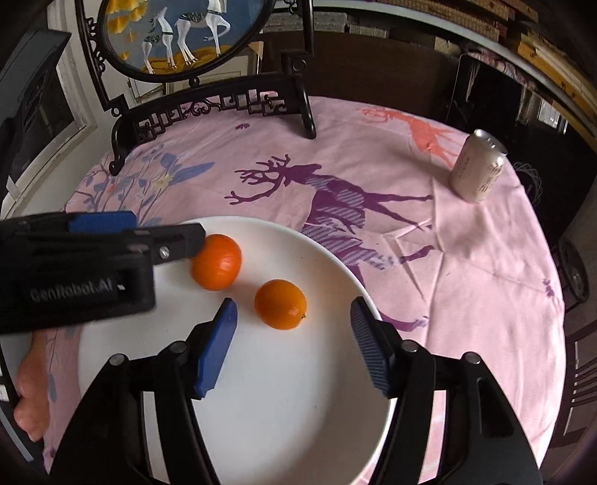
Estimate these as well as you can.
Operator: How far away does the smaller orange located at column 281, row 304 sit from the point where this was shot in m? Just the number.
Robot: 0.146
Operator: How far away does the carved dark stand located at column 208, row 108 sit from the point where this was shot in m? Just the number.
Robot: 0.337
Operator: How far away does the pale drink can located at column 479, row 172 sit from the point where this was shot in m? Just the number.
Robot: 0.207
